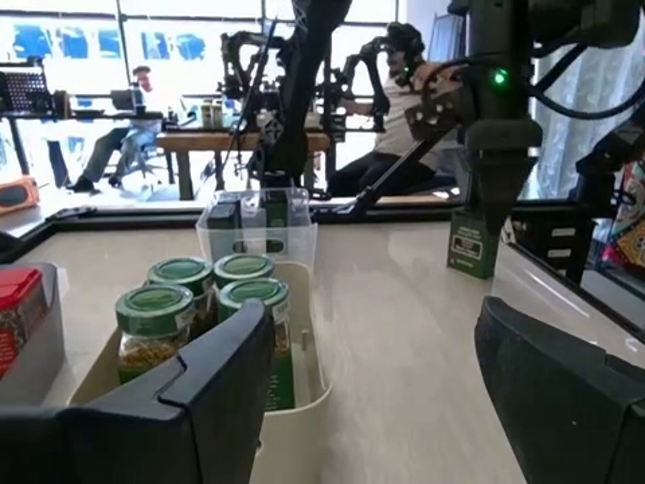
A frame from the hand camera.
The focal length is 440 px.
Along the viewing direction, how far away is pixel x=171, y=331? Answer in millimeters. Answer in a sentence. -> The z-distance from the camera to pixel x=171, y=331 is 262 mm.
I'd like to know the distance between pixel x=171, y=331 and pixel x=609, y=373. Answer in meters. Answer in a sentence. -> Going straight from pixel x=171, y=331 to pixel x=609, y=373 covers 0.241 m.
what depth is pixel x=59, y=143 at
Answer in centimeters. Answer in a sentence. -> The camera sees pixel x=59, y=143 at a depth of 304.5 cm.
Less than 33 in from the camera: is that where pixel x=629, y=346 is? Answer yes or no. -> Yes
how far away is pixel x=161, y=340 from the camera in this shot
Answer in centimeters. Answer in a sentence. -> In this image, the depth of pixel x=161, y=340 is roughly 26.2 cm.
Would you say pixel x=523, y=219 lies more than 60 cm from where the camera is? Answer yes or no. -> Yes
